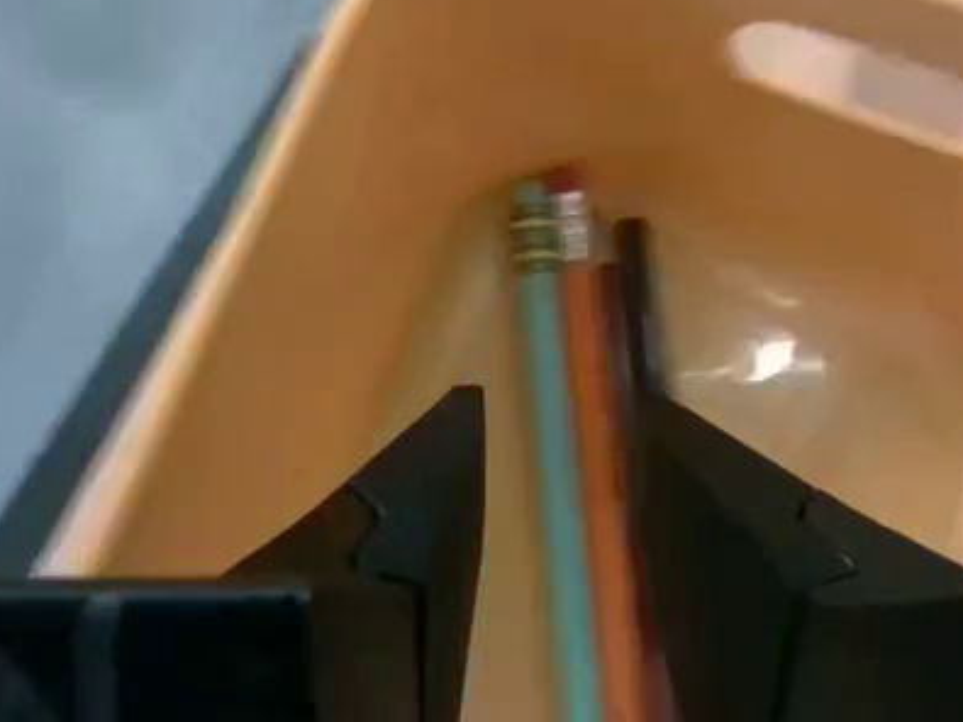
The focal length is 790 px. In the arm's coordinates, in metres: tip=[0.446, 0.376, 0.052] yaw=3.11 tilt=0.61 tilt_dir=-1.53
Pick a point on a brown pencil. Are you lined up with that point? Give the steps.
Brown pencil: at (600, 454)
Going straight down, the gripper lands at: (560, 448)
Gap right in the picture ≈ 0.007 m
Gap up in the picture ≈ -0.002 m
Picture right, in the arm's axes = (cos(yaw), sin(yaw)) = (cos(3.11), sin(3.11)) = (-1.000, 0.032)
Picture up, in the arm's axes = (-sin(yaw), cos(yaw)) = (-0.032, -1.000)
Move = gap right * picture right + gap up * picture up = 0.007 * (-1.000, 0.032) + (-0.002) * (-0.032, -1.000) = (-0.007, 0.002) m
Goal = tip + move = (0.446, 0.376) + (-0.007, 0.002) = (0.439, 0.378) m
Distance to move = sqrt((-0.007)^2 + 0.002^2) = 0.007 m
Lined up (within 0.02 m)? 0.007 < 0.02, so yes
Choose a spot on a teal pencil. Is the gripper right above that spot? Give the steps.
Teal pencil: at (535, 237)
Going straight down, the gripper lands at: (560, 448)
Gap right in the picture ≈ -0.004 m
Gap up in the picture ≈ 0.041 m
Picture right, in the arm's axes = (cos(yaw), sin(yaw)) = (cos(3.11), sin(3.11)) = (-1.000, 0.032)
Picture up, in the arm's axes = (-sin(yaw), cos(yaw)) = (-0.032, -1.000)
Move = gap right * picture right + gap up * picture up = -0.004 * (-1.000, 0.032) + 0.041 * (-0.032, -1.000) = (0.003, -0.041) m
Goal = tip + move = (0.446, 0.376) + (0.003, -0.041) = (0.449, 0.335) m
Distance to move = sqrt(0.003^2 + (-0.041)^2) = 0.041 m
Lined up (within 0.02 m)? 0.041 >= 0.02, so no
